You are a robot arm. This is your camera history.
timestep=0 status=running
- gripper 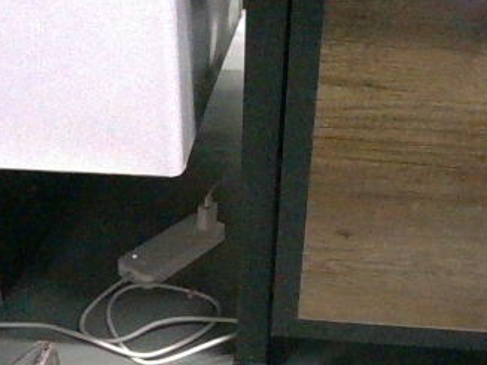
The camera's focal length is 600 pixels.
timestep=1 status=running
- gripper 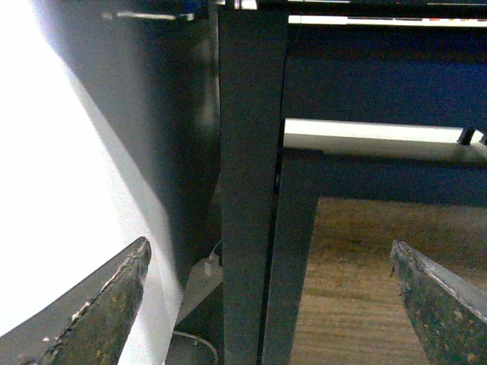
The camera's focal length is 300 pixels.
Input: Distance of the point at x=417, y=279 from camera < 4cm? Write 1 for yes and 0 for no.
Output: 0
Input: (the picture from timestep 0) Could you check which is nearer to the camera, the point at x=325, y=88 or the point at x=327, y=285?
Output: The point at x=325, y=88.
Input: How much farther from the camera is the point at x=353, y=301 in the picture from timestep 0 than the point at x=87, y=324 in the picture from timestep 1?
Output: 65.3cm.
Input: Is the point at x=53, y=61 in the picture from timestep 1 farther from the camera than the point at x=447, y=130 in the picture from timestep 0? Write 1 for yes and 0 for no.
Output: 0
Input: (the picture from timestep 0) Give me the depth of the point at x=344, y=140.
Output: Approx. 62.9cm.
